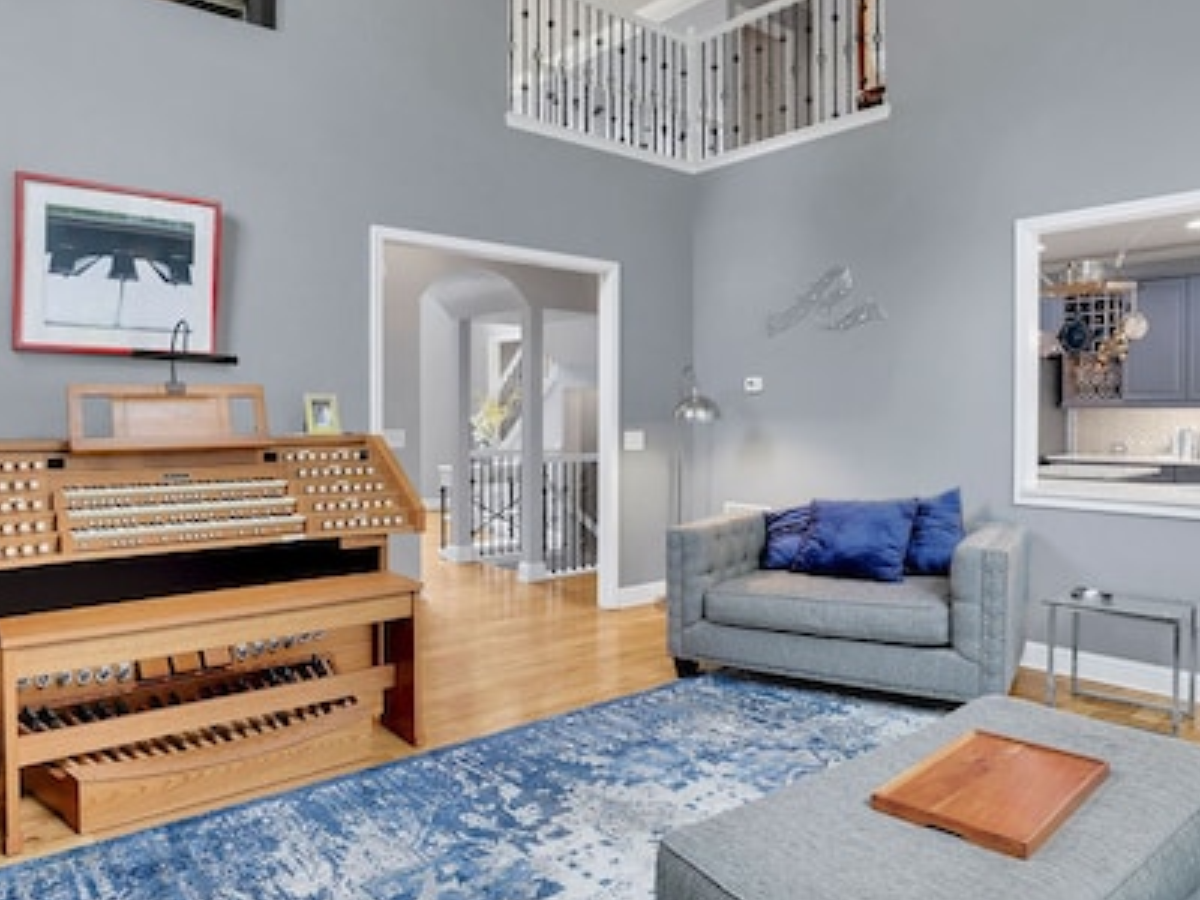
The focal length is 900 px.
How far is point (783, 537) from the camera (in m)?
4.29
